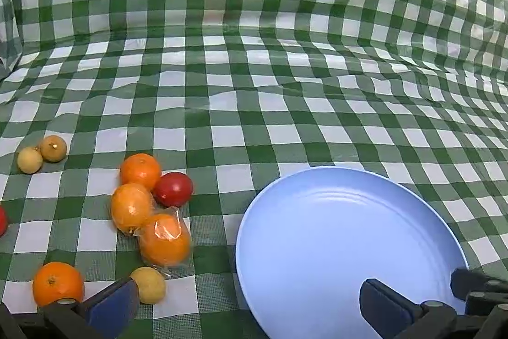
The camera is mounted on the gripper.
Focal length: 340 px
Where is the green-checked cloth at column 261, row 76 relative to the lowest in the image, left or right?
right
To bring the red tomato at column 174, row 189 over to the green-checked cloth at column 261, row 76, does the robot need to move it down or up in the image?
up
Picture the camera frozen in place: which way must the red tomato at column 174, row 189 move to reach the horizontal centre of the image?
right
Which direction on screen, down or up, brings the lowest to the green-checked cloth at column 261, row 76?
up
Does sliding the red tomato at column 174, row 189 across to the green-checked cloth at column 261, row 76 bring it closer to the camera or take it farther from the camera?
farther
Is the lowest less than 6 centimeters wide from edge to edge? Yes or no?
yes
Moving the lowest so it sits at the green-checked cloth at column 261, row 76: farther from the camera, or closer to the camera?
farther
